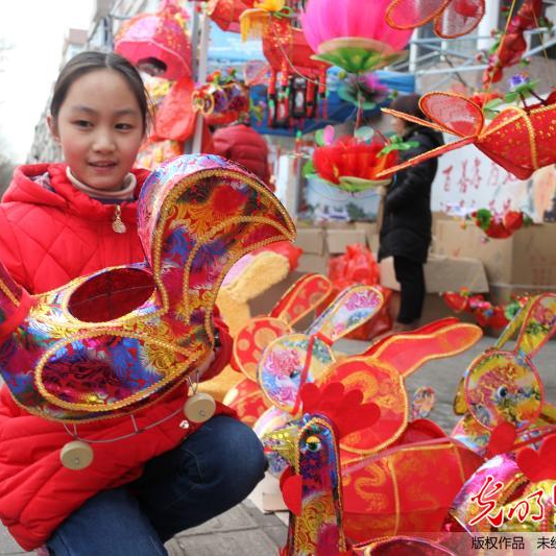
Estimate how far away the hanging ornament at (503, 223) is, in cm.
260.7
